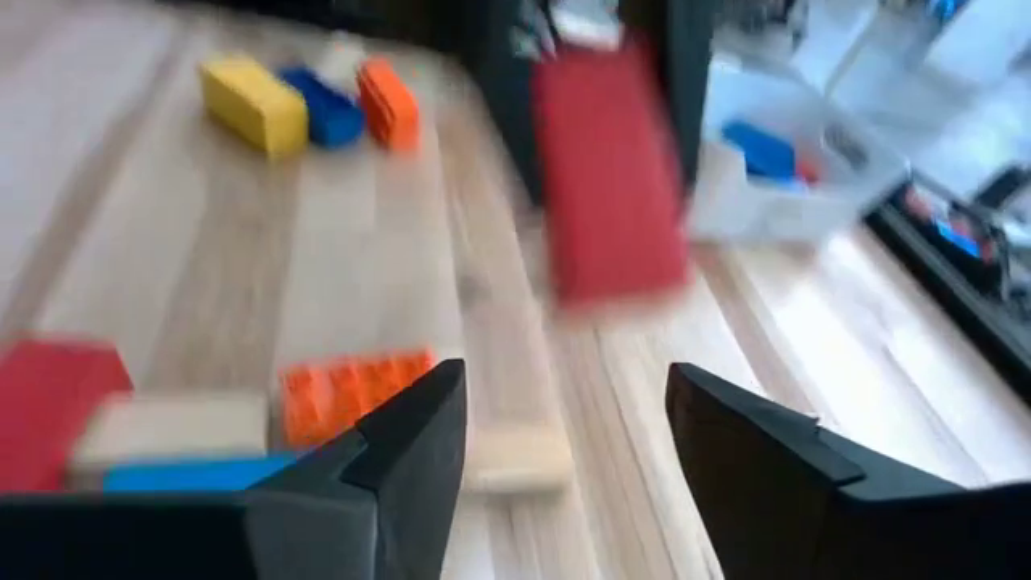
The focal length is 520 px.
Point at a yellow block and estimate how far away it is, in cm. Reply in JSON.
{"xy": [252, 102], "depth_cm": 30.2}
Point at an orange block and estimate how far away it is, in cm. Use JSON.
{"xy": [384, 97], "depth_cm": 34.5}
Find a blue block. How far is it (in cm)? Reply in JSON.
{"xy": [334, 113], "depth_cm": 33.3}
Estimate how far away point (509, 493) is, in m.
0.21
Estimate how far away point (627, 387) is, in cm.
27.6
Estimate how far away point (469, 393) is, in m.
0.25
